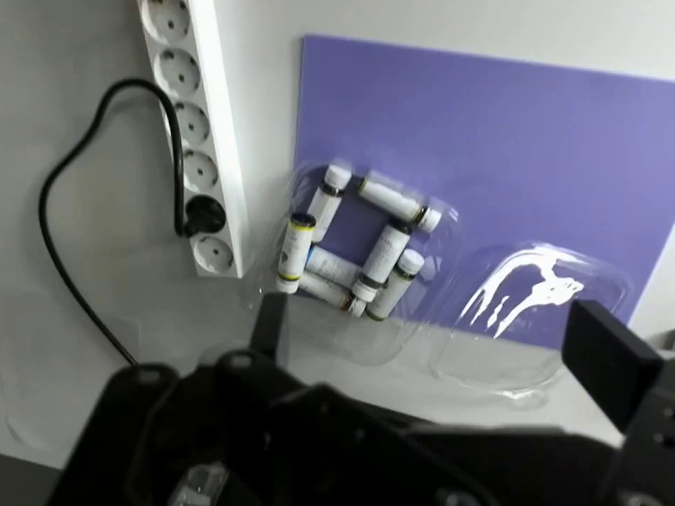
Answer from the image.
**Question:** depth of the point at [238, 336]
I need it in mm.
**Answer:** roughly 585 mm

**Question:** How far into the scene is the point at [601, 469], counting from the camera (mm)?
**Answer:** roughly 87 mm

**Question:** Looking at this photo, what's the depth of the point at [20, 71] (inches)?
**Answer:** roughly 19.2 in

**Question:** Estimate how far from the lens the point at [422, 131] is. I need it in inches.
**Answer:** roughly 17.2 in

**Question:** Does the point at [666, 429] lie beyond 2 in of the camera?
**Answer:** yes

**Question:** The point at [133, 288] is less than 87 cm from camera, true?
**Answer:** yes

